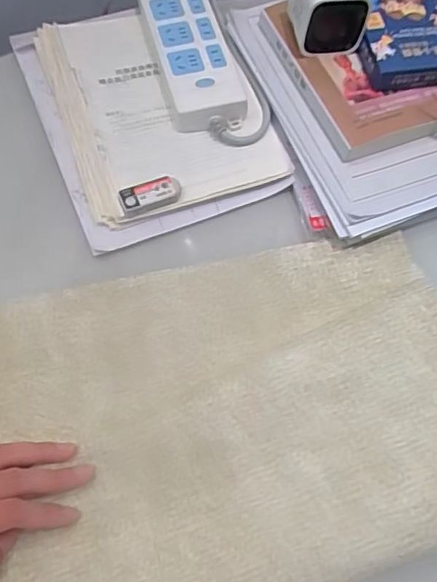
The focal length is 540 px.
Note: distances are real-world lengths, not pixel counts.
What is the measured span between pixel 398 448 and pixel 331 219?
0.717 feet

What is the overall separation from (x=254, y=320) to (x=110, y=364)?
5.16 inches

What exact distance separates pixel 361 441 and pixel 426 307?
11.9 cm

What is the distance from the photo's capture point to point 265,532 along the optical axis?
0.368 meters

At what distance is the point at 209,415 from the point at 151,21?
0.444 meters

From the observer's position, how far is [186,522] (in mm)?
382

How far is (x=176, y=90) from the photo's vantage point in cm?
55.5

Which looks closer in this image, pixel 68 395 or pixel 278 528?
pixel 278 528

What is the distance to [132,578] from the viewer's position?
0.361 metres

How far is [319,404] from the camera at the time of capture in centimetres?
40.6

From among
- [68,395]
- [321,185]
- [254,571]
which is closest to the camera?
[254,571]

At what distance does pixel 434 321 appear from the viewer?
41.7 cm

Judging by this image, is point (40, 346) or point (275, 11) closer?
point (40, 346)

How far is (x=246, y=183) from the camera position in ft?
1.767

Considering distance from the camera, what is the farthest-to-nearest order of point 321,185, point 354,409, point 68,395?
point 321,185 > point 68,395 > point 354,409

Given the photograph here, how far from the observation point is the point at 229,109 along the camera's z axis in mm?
542

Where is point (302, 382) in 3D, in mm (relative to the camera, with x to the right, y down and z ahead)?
(65, 71, 412)

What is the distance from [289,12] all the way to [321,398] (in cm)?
39.2

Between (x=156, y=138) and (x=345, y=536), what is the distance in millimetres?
405

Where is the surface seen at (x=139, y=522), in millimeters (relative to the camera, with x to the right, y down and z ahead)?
(-57, 166, 387)

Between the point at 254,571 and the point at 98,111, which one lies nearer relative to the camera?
the point at 254,571

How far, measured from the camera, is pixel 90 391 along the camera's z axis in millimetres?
452

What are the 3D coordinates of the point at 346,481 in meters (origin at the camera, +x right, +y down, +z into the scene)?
(0.091, 0.136, 0.380)
